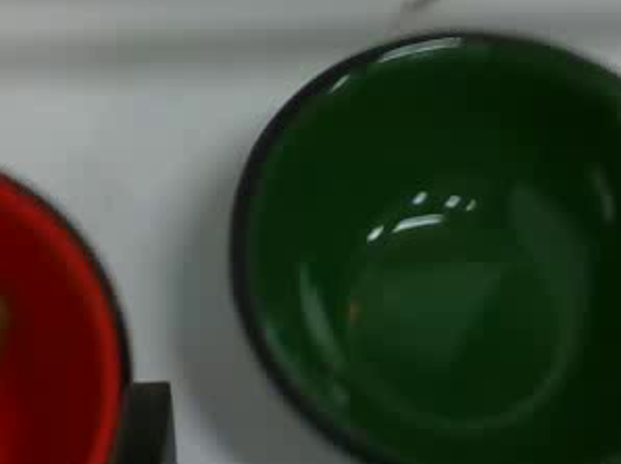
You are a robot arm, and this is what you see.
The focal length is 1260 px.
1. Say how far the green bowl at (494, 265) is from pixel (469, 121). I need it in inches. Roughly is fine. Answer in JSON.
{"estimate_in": 2}
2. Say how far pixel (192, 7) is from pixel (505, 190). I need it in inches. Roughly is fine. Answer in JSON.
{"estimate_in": 5}
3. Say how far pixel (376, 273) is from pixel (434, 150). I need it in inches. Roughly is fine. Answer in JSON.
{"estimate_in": 2}
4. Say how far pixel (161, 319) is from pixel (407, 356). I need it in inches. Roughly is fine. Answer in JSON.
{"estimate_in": 3}
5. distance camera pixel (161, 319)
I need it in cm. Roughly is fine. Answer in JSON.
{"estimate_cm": 41}
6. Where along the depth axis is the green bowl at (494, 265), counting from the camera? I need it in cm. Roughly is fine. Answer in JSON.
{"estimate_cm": 42}
